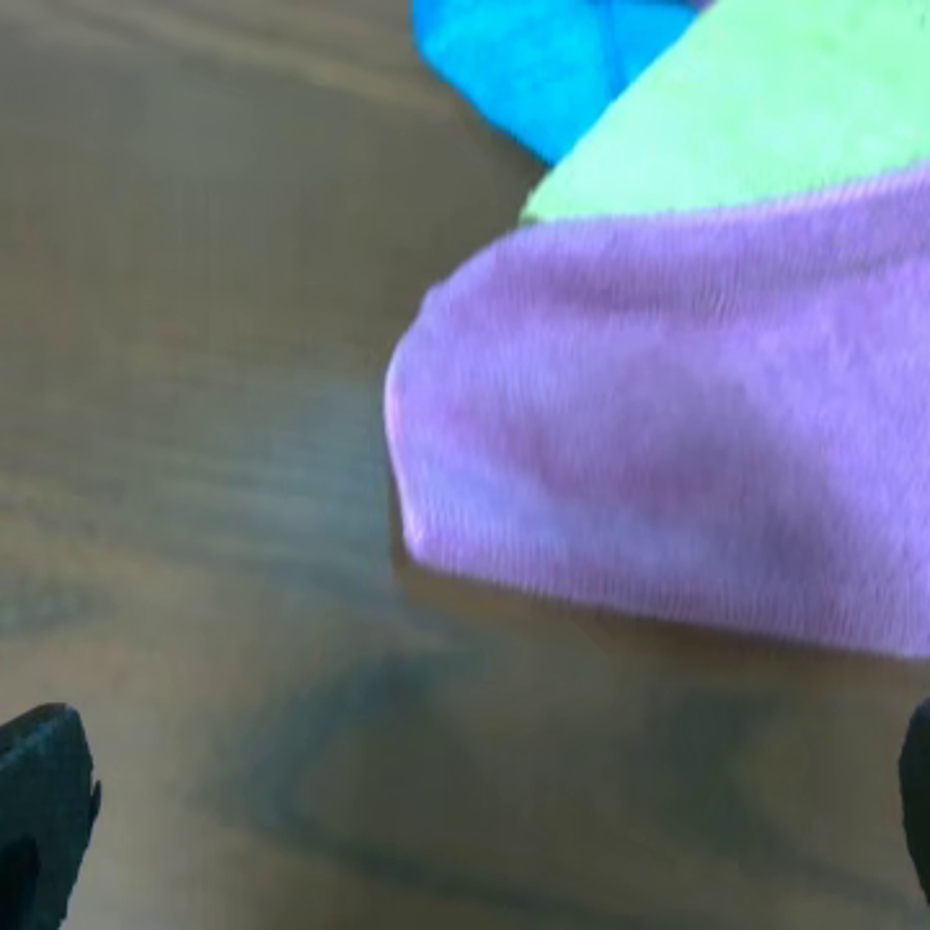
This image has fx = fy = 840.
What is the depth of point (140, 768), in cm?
16.7
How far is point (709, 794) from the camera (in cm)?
18.9
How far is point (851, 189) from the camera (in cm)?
19.2
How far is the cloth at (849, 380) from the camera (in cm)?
20.4
